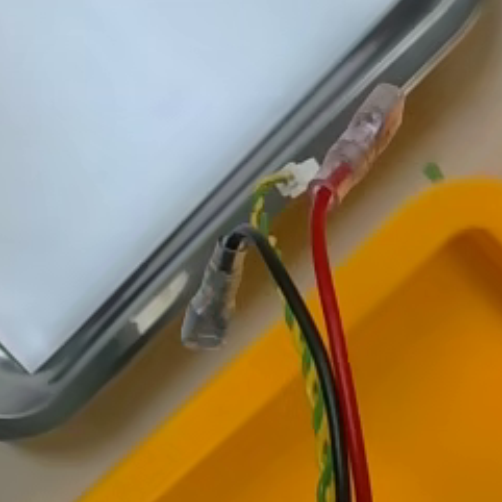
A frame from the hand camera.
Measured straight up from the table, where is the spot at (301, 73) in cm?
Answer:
About 0.0 centimetres.
